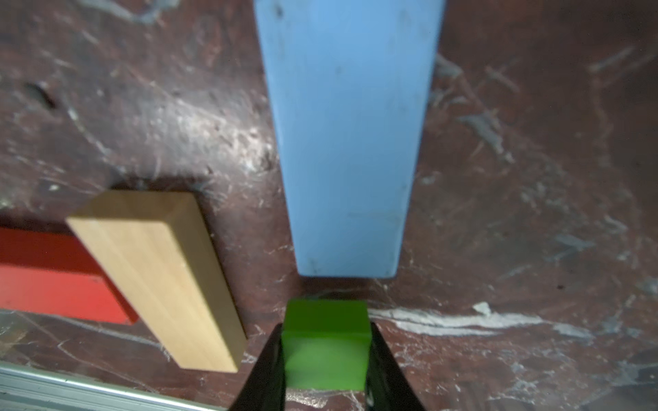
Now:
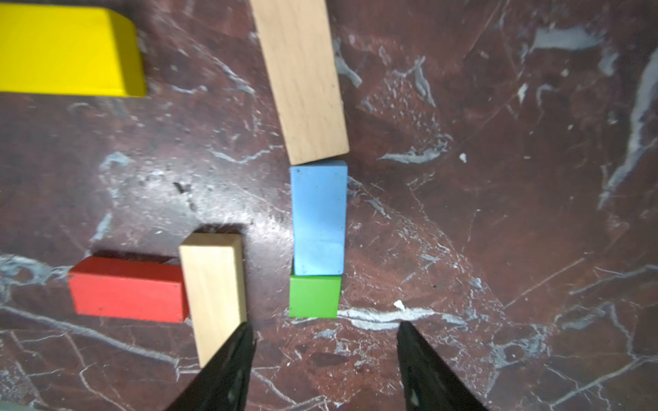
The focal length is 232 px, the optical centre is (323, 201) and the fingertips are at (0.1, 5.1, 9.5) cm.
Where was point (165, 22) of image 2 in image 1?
out of view
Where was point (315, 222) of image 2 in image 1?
[337, 185]
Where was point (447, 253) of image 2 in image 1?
[618, 235]
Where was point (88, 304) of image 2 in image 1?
out of view
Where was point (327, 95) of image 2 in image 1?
out of view
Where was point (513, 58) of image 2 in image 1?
out of view
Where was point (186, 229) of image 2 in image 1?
[96, 183]
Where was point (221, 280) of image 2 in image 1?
[166, 275]
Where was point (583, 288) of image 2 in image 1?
out of view
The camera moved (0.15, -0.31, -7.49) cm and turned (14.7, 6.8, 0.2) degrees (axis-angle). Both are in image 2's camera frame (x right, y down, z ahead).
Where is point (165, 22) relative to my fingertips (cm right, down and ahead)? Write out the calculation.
Match in image 1: out of view, so can't triangulate
Depth by eye ≈ 10.4 cm
Right of the camera ≈ -7.1 cm
Down from the camera ≈ -7.6 cm
From the fingertips = (right, down, depth) - fingertips = (-7.1, -7.6, 10.4) - (0.1, 5.1, 9.5) = (-7.2, -12.7, 0.9) cm
If I closed now, would that point be between the fingertips? no
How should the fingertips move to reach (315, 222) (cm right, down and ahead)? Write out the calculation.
Match in image 1: (337, 185)
Lens distortion: small, but non-square pixels can throw off triangulation
Depth by eye ≈ 12.4 cm
Right of the camera = (x - centre x) · depth / focal length = (315 - 323) · 12.4 / 232 = -0.4 cm
Down from the camera = (y - centre y) · depth / focal length = (222 - 201) · 12.4 / 232 = 1.1 cm
From the fingertips = (right, down, depth) - fingertips = (-0.4, 1.1, 12.4) - (0.1, 5.1, 9.5) = (-0.5, -4.0, 2.9) cm
If I closed now, would that point be between the fingertips? no
